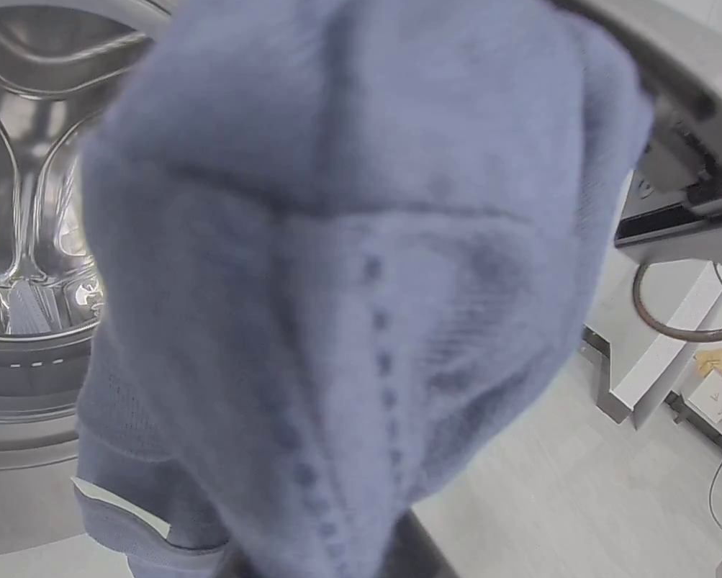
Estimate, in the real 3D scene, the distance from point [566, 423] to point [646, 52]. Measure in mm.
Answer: 1593
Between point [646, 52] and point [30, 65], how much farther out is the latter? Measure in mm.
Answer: 204
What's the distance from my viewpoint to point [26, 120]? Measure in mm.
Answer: 302
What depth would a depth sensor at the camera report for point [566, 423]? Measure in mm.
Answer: 1349
